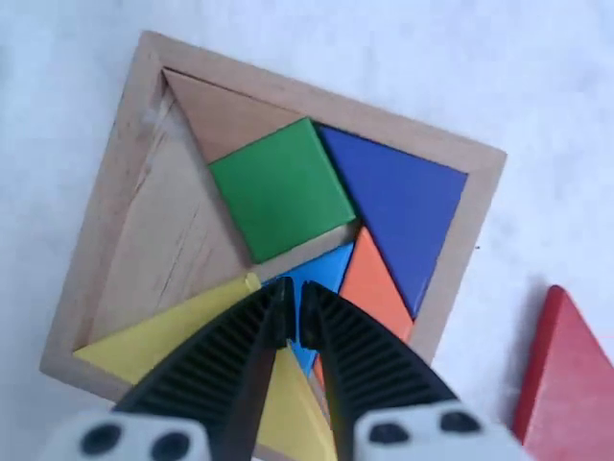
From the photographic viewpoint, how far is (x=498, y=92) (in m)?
0.14

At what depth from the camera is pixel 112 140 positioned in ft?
0.46

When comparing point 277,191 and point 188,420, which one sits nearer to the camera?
point 188,420

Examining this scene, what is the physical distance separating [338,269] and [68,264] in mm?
94

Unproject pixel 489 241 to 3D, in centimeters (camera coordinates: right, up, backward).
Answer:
(5.7, -0.3, -14.2)

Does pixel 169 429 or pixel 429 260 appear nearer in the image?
pixel 169 429

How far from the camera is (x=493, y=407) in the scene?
14.4 centimetres

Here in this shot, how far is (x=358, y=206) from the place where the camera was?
13.4cm

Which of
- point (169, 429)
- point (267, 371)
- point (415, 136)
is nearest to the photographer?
point (169, 429)

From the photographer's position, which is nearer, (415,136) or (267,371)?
(267,371)

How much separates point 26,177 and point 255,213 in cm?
8.4

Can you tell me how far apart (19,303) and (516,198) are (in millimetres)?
174

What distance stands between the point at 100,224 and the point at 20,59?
0.07 metres

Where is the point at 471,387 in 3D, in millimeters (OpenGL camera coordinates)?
(52, -52, -144)

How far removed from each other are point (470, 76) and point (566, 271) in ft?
0.23

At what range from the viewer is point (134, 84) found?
13.8 centimetres

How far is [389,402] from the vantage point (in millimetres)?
83

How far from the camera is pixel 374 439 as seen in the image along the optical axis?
0.07 meters

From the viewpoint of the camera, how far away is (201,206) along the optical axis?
0.14m

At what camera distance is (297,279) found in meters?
0.14

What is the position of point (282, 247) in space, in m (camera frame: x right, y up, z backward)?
(-0.011, -0.005, -0.135)

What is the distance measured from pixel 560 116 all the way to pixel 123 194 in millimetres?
144

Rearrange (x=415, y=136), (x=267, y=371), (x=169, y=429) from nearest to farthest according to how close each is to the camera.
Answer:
1. (x=169, y=429)
2. (x=267, y=371)
3. (x=415, y=136)
